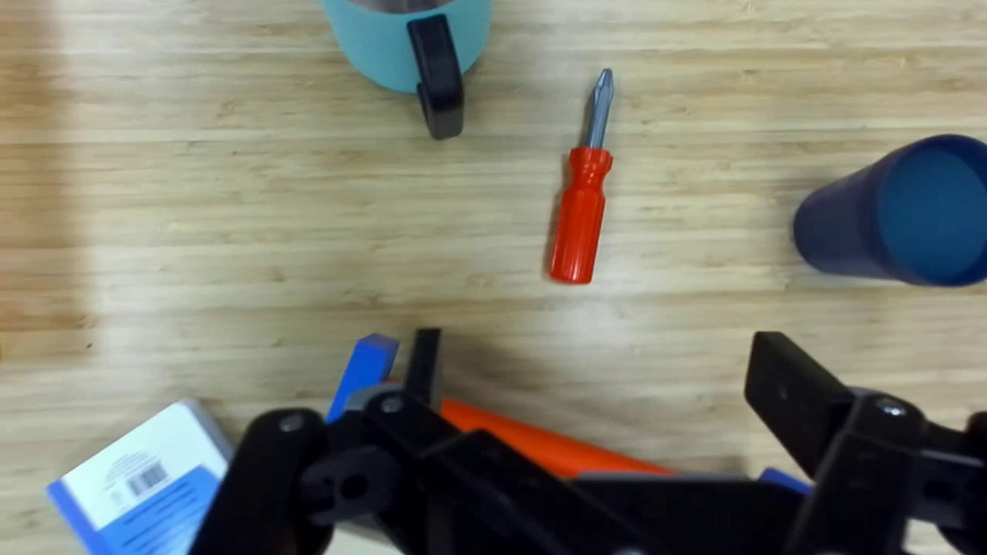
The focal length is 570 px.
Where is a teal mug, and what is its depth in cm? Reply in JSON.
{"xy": [386, 46], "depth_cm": 26.4}
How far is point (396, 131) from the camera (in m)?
0.33
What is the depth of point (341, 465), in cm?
11.1
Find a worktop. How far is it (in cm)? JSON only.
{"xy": [271, 255], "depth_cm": 32.3}
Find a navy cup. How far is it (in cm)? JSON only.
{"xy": [886, 212], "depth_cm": 27.7}
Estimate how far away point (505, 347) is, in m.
0.33
